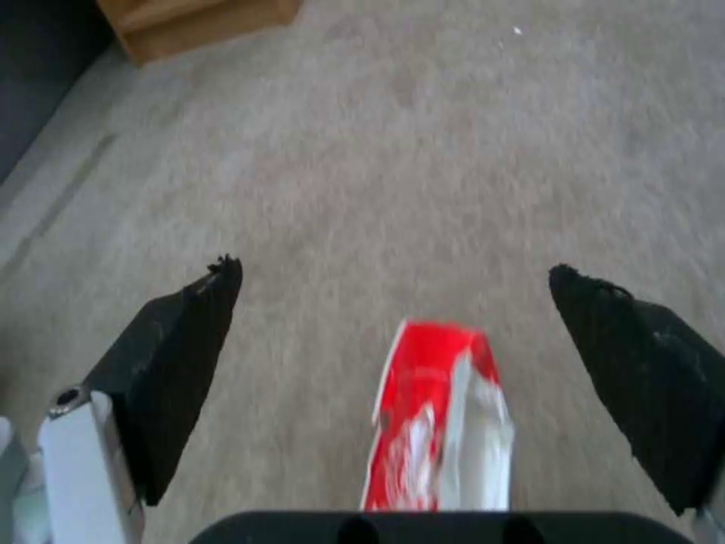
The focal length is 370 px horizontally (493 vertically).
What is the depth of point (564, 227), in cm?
28.3
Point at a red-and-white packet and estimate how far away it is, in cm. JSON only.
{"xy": [444, 435], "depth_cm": 18.7}
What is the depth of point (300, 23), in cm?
64.5
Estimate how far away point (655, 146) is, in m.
0.30
